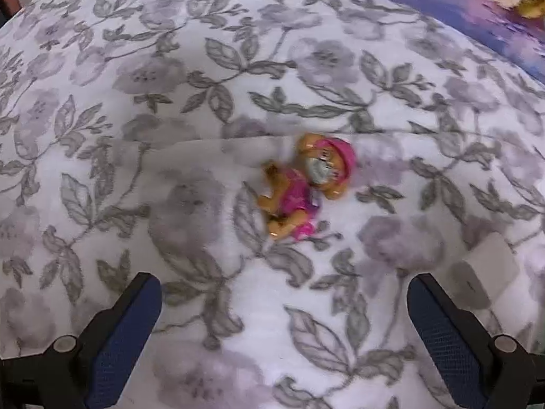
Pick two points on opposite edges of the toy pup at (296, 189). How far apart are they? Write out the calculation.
Real size ≈ 7.4 cm
Endpoints: (267, 228), (336, 138)
Size in the image = sqrt((336 - 267)^2 + (228 - 138)^2) = 113 px
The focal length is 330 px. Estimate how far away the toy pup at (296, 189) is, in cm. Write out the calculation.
Distance from the camera = focal length * real size / size in the image = 330 * 7.4 / 113 = 21.6 cm
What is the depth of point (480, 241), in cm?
22.0
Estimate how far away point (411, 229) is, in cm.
22.3
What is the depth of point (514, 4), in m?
0.26
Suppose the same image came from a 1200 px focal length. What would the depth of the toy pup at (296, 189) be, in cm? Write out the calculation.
Distance from the camera = focal length * real size / size in the image = 1200 * 7.4 / 113 = 78.6 cm
